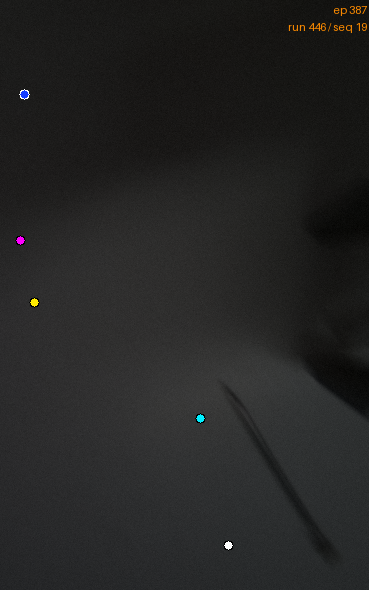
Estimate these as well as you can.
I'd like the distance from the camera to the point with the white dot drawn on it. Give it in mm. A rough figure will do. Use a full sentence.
The scene depth at the point with the white dot drawn on it is 90 millimetres.

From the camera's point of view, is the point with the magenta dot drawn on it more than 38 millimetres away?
yes

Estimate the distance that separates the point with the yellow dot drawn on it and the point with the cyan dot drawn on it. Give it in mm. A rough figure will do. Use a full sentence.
Between the point with the yellow dot drawn on it and the point with the cyan dot drawn on it, the distance is 62 millimetres.

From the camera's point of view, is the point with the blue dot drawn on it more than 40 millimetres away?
yes

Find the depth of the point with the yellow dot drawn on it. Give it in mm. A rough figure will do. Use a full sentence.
From where the picture was taken, the point with the yellow dot drawn on it is about 79 millimetres away.

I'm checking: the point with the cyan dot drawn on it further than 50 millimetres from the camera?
yes

